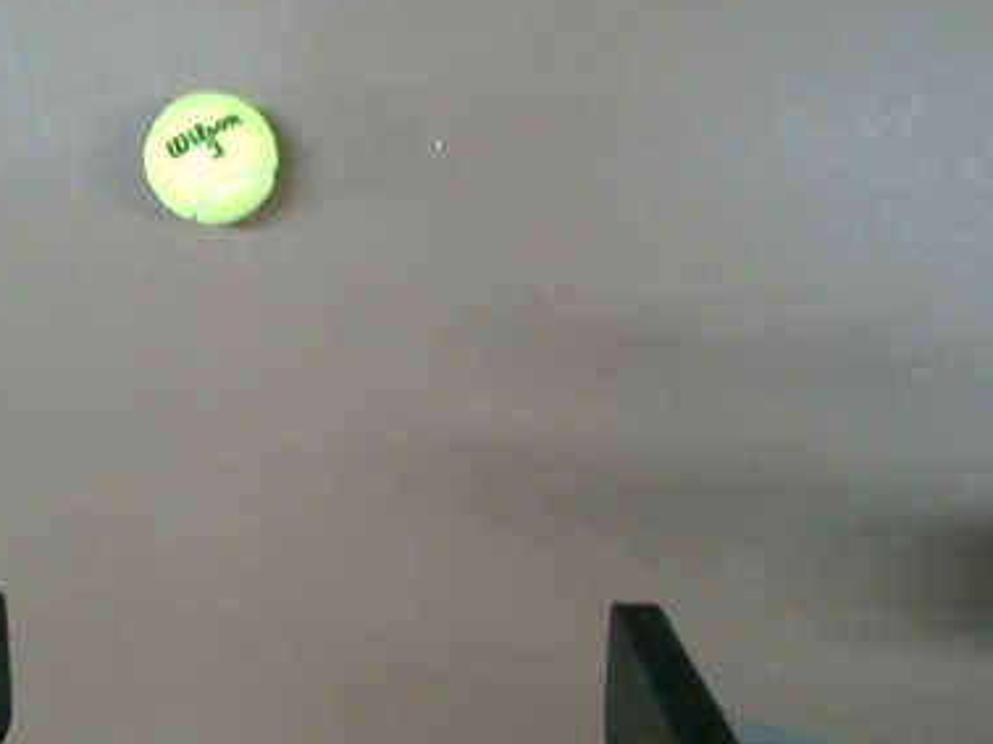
How far apart are the jaw tips and the ball? Reply in plain English.
Answer: Right now, the ball is 14.8 inches from the gripper tips.
